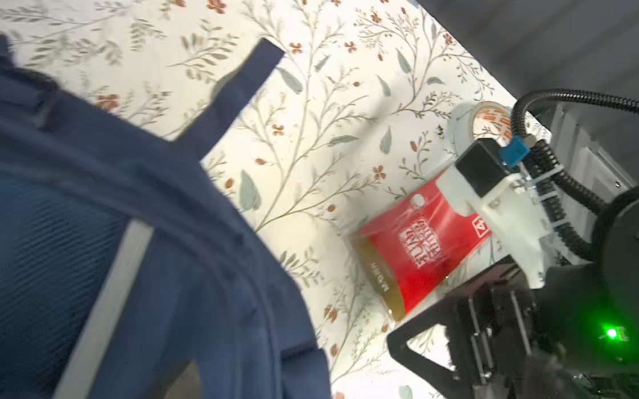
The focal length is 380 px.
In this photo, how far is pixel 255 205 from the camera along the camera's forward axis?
12.43 inches

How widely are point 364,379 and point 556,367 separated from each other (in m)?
0.248

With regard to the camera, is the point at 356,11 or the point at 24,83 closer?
the point at 24,83

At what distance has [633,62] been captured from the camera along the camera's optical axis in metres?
0.414

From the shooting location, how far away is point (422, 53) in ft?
1.406

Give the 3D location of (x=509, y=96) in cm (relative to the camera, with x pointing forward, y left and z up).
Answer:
(46.3, -24.8, 12.6)

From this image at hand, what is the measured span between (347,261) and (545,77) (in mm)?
393

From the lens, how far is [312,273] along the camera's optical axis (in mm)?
317

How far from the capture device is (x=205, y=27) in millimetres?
339

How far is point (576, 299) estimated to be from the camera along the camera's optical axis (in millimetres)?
205

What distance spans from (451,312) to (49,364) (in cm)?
18.0

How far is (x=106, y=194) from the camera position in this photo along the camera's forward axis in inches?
6.85

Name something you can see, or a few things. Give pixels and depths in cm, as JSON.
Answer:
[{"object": "red packet", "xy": [417, 254], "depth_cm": 34.5}, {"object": "tape roll", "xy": [482, 117], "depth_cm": 40.8}]

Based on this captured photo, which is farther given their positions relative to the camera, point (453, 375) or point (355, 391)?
point (355, 391)

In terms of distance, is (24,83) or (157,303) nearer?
(157,303)

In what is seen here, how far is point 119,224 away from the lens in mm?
172

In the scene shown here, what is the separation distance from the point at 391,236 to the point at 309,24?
0.215m

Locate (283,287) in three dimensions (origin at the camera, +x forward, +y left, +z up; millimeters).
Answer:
(278, 23, -56)
